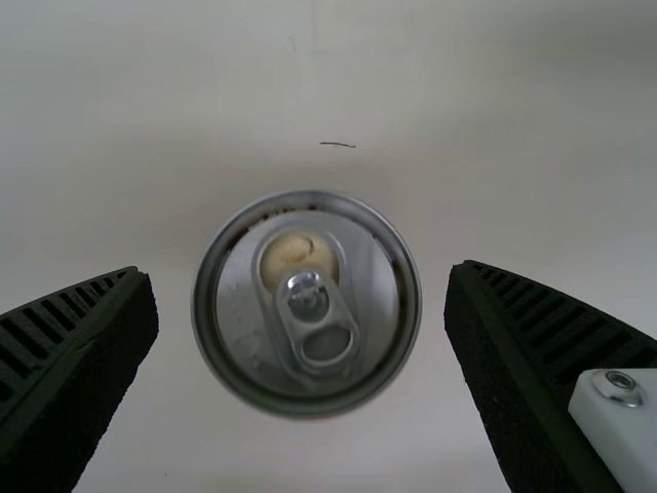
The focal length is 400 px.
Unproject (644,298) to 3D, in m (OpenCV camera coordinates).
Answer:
(0.201, 0.037, 0.253)

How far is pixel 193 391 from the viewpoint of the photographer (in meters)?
0.231

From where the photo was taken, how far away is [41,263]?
239 mm

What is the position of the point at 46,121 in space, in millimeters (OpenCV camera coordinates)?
(-180, -76, 254)

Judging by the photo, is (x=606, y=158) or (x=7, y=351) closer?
(x=7, y=351)

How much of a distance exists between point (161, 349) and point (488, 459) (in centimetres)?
20.2

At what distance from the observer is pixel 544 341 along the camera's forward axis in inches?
3.29

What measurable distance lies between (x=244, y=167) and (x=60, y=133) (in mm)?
120

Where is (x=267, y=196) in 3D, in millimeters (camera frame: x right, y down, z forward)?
(-37, -26, 242)

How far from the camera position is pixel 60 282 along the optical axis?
238 mm

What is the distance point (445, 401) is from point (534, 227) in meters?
0.123

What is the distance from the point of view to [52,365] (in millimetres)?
77

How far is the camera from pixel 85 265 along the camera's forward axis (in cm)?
24.0

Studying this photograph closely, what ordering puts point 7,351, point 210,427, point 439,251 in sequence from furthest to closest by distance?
point 439,251, point 210,427, point 7,351

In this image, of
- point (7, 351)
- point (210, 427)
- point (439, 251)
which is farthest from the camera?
point (439, 251)

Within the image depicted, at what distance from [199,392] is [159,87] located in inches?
7.64

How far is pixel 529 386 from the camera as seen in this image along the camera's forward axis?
74 millimetres

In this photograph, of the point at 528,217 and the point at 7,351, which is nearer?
the point at 7,351

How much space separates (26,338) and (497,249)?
0.792ft

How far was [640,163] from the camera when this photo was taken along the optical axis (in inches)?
10.56

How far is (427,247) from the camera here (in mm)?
252

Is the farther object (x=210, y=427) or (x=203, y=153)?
(x=203, y=153)

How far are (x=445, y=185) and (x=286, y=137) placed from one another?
4.21 inches
